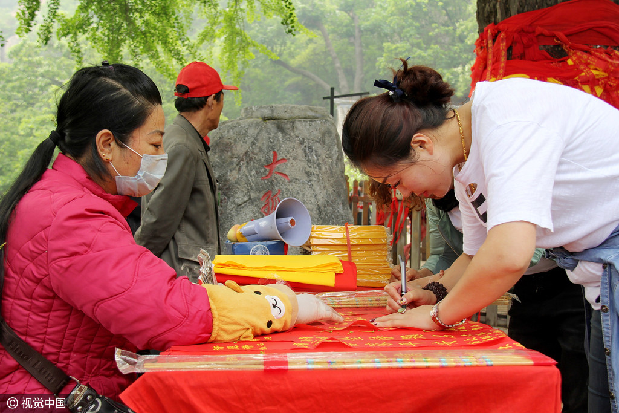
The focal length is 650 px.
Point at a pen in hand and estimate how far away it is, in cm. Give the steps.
Location: (403, 282)
Opposite edges: (401, 255), (403, 312)
Apparent size = sqrt((403 - 401)**2 + (312 - 255)**2) = 57 px
Physical size ~ 13.2 cm
Depth = focal length * physical size / apparent size = 650 * 13.2 / 57 = 150.5 cm
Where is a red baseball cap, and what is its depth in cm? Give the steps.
Location: (200, 80)
Opposite edges: (176, 77), (237, 87)
Apparent size = sqrt((237 - 176)**2 + (87 - 77)**2) = 62 px
Physical size ~ 25.0 cm
Depth = focal length * physical size / apparent size = 650 * 25.0 / 62 = 262.1 cm
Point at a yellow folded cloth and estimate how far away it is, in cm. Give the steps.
Location: (281, 267)
Opposite edges: (213, 263), (343, 269)
Apparent size = sqrt((343 - 213)**2 + (269 - 263)**2) = 130 px
Physical size ~ 33.0 cm
Depth = focal length * physical size / apparent size = 650 * 33.0 / 130 = 165.0 cm
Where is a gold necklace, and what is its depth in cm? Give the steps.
Location: (466, 156)
Opposite edges: (456, 110), (472, 195)
Apparent size = sqrt((472 - 456)**2 + (195 - 110)**2) = 86 px
Physical size ~ 18.3 cm
Depth = focal length * physical size / apparent size = 650 * 18.3 / 86 = 138.3 cm
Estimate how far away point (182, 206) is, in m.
2.33
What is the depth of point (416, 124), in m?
1.33
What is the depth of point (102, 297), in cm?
113.1
